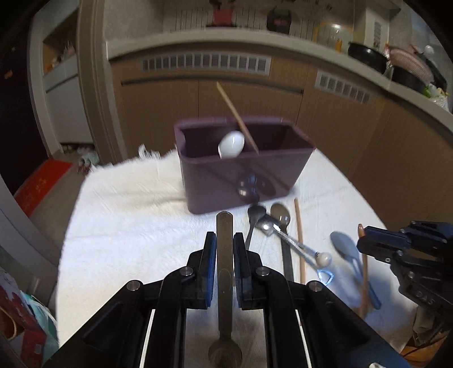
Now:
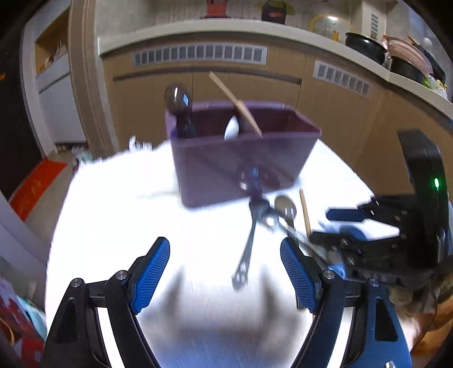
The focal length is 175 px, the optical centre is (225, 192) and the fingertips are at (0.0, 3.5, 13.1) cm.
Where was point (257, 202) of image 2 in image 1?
[254, 208]
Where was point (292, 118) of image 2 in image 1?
[289, 133]
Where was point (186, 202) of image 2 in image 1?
[191, 209]
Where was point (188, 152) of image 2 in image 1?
[195, 167]
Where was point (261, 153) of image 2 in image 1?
[259, 164]
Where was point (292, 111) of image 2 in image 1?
[290, 126]
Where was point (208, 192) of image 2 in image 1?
[211, 200]
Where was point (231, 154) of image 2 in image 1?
[231, 164]
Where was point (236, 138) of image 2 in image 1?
[237, 155]
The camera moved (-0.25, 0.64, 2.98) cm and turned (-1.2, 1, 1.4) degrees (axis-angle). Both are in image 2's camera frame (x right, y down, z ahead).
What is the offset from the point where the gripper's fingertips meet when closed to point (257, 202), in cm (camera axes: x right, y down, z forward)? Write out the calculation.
Same point in image 1: (254, 208)
Lens distortion: small
Without the rotation = (254, 208) rotated by (1.2, -1, -1.4) degrees = (251, 204)
Disparity in x = 251 - 257 = -6 px, too small to triangulate
Depth by eye ~ 24.5 cm
Right of the camera = (x - centre x) * depth / focal length = (257 - 225) * 24.5 / 175 = 4.5 cm
Down from the camera = (y - centre y) * depth / focal length = (202 - 192) * 24.5 / 175 = 1.4 cm
Offset = (right, down, depth) - fingertips = (4.5, 1.4, 24.5) - (0.0, 3.5, 13.1) = (4.5, -2.1, 11.4) cm
If I closed now, would that point be between the fingertips? no
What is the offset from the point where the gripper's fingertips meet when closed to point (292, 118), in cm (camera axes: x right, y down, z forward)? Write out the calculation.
Same point in image 1: (289, 133)
Lens distortion: too large to triangulate
Depth by eye ~ 24.3 cm
Right of the camera ~ 10.5 cm
Down from the camera ~ -11.7 cm
Offset = (right, down, depth) - fingertips = (10.5, -11.7, 24.3) - (0.0, 3.5, 13.1) = (10.5, -15.2, 11.2) cm
If I closed now, would that point be between the fingertips? no
